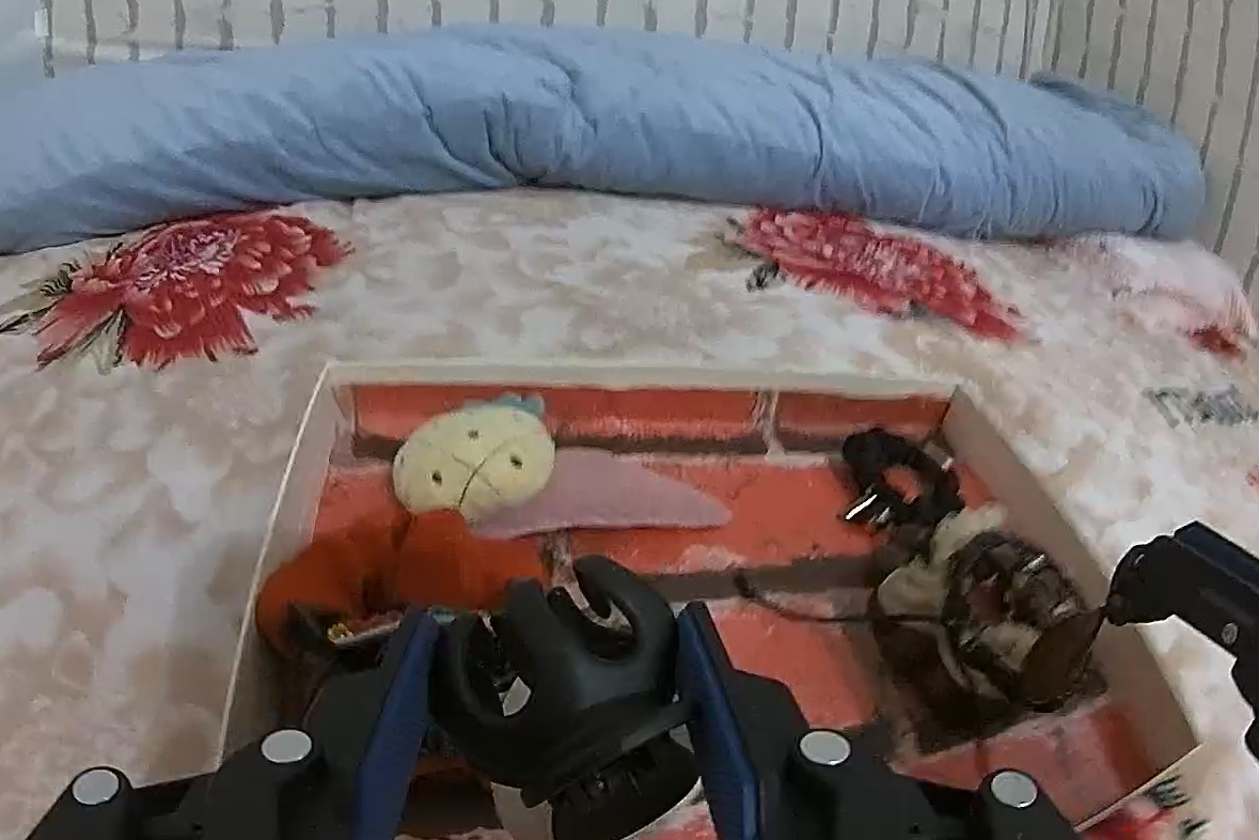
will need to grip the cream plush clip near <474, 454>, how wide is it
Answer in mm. Approximately 60 mm.
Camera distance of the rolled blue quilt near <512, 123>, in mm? Approximately 538 mm.
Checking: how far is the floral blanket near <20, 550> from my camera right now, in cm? Approximately 21.7 cm.
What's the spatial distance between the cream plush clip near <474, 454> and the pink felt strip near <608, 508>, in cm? Approximately 5.5 cm.
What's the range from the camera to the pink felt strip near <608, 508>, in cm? Approximately 24.5 cm.
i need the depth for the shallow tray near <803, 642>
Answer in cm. Approximately 22.0 cm.
